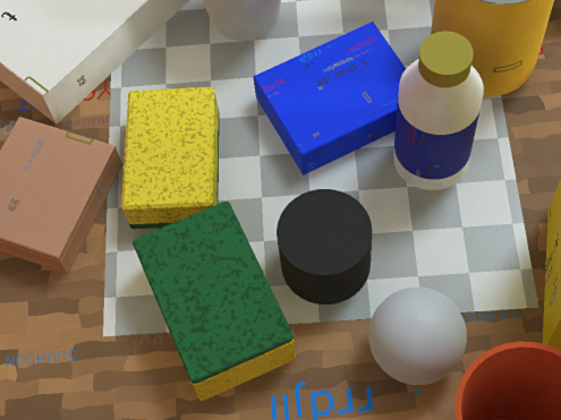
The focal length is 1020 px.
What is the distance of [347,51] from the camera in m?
0.693

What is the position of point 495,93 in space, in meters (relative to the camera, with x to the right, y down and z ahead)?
(0.146, -0.079, 0.693)

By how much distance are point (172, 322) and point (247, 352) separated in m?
0.048

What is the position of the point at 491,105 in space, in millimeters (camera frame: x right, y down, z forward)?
(144, -71, 699)

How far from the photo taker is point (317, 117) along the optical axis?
26.41 inches

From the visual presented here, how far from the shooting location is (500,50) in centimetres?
64.9

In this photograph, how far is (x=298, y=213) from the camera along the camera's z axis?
61.8 cm

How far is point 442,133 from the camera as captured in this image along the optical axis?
0.608 m

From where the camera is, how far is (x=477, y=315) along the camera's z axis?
633mm

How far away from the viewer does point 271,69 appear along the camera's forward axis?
2.263 feet

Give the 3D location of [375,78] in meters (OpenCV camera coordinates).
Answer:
(0.063, -0.088, 0.682)

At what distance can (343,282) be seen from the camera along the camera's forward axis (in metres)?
0.615

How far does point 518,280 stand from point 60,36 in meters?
0.346

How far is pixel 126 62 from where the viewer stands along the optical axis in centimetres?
73.4
